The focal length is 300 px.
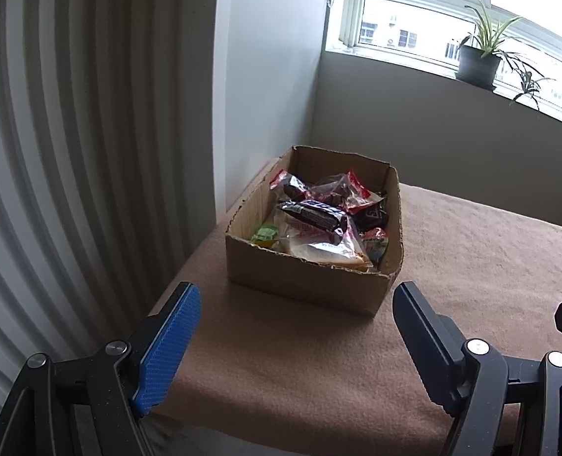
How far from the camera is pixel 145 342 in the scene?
0.080 meters

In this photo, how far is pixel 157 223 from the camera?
0.435 meters

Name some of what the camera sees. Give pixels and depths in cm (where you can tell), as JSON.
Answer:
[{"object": "white ribbed panel", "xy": [30, 148]}, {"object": "brown cardboard box", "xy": [302, 279], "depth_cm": 27.5}, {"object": "green packet", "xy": [265, 232], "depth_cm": 37.0}, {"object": "dark chocolate bar", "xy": [310, 215], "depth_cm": 32.2}, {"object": "potted plant", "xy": [480, 58], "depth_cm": 65.0}]

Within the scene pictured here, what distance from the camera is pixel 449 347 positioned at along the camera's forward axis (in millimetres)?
72

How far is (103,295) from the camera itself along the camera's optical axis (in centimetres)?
38.2

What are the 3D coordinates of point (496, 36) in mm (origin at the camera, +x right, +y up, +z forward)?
(642, 562, 602)

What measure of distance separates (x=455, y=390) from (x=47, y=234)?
374mm

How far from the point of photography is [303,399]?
21.6cm

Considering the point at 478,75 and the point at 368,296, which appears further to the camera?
the point at 478,75

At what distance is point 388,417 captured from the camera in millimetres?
202

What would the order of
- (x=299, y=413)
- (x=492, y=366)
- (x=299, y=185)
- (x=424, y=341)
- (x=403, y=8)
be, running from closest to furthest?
(x=492, y=366), (x=424, y=341), (x=299, y=413), (x=299, y=185), (x=403, y=8)

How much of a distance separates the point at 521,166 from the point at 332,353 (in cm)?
97.1

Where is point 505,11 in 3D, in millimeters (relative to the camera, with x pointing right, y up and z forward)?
(1184, 1126, 960)

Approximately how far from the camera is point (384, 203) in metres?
0.418

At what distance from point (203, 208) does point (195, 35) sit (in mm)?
212

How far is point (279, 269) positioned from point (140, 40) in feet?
0.985

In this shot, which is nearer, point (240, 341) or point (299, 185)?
point (240, 341)

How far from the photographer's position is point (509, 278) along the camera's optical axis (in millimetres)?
336
